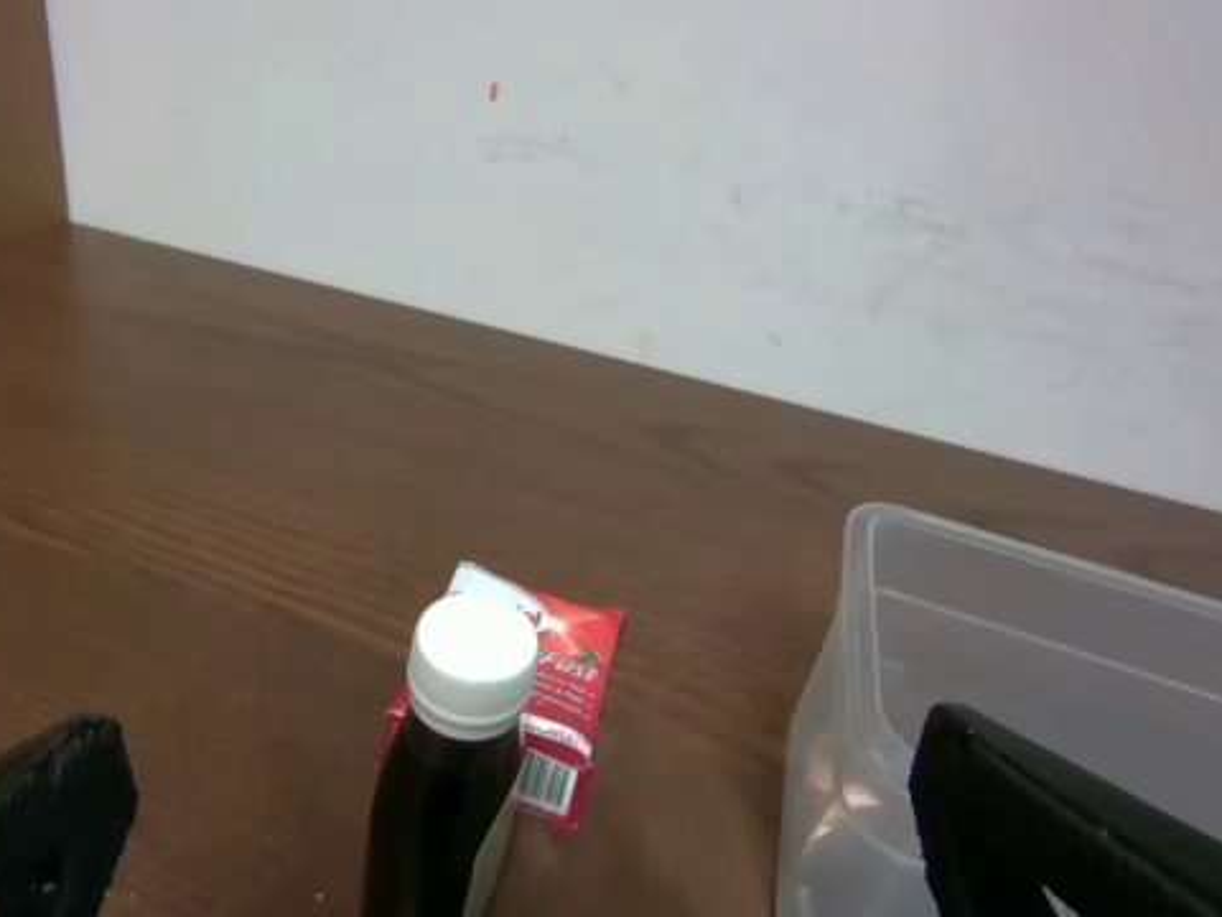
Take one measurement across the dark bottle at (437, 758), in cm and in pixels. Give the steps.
Physical span ≈ 3.2 cm
Endpoints: (391, 751), (517, 771)
Span in pixels = √((517 − 391)² + (771 − 751)²) = 128 px
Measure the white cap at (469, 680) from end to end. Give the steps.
Physical span ≈ 3.4 cm
Endpoints: (458, 737), (486, 597)
Span in pixels = √((486 − 458)² + (737 − 597)²) = 143 px
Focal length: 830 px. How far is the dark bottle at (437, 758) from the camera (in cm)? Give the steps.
Distance = focal length × physical span / span in pixels = 830 × 3.2 / 128 = 20.8 cm
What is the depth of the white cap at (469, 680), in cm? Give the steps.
Distance = focal length × physical span / span in pixels = 830 × 3.4 / 143 = 19.7 cm
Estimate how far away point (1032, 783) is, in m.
0.075
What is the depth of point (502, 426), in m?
0.515
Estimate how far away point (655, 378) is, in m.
0.611
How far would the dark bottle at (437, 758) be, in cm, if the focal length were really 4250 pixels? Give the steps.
Distance = focal length × physical span / span in pixels = 4250 × 3.2 / 128 = 106.2 cm
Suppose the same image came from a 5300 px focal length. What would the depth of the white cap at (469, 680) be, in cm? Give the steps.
Distance = focal length × physical span / span in pixels = 5300 × 3.4 / 143 = 126.0 cm
